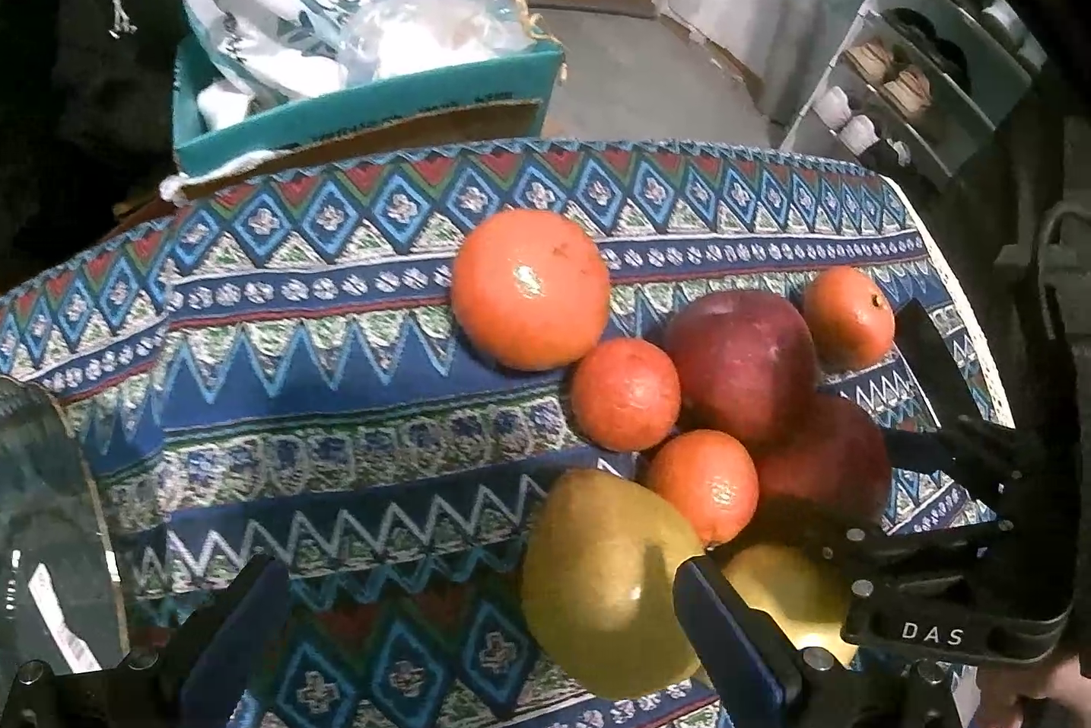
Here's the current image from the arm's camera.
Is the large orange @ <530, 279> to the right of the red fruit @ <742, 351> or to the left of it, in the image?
left
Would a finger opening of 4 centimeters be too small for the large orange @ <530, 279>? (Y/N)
Y
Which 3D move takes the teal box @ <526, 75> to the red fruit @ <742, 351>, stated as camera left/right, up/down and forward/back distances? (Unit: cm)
right: 5.6, down: 28.5, back: 17.9
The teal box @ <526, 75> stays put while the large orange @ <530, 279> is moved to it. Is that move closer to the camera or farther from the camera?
farther
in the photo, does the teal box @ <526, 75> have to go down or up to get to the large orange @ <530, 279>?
down
